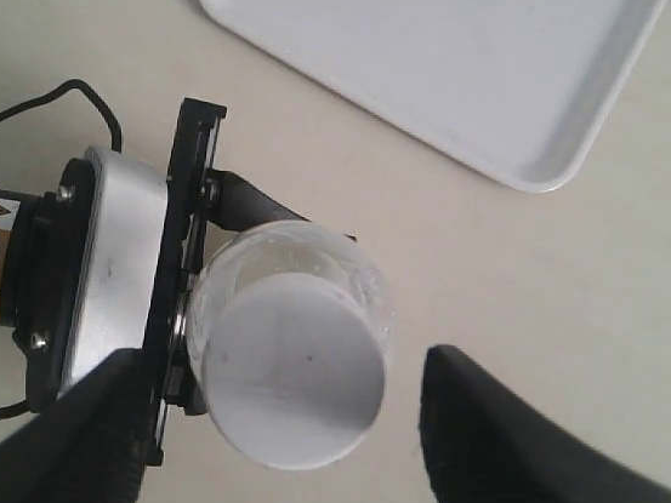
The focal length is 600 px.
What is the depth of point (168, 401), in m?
0.276
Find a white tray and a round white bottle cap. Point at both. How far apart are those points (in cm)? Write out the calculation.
White tray: at (499, 59), depth ≈ 37.8 cm
Round white bottle cap: at (295, 364), depth ≈ 12.5 cm
Gap in the image plane ≈ 18.9 cm
Depth gap = 37.8 − 12.5 = 25.3 cm
Total distance = √(gap in the image plane² + depth gap²) = √(18.9² + 25.3²) = 31.6 cm
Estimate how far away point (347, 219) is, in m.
0.364
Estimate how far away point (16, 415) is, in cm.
33.7
